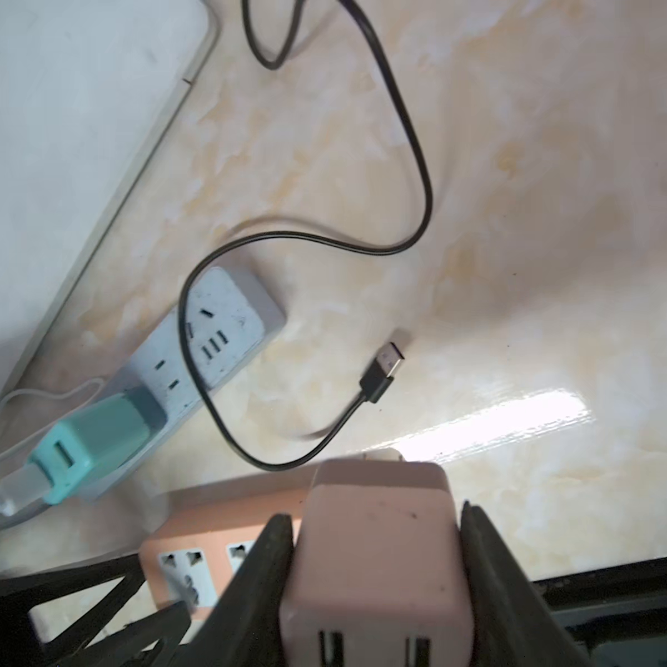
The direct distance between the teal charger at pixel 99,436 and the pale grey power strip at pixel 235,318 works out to 8.1 cm.
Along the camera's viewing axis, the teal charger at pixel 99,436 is 17.7 cm out.
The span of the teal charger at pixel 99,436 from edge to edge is 3.2 cm.
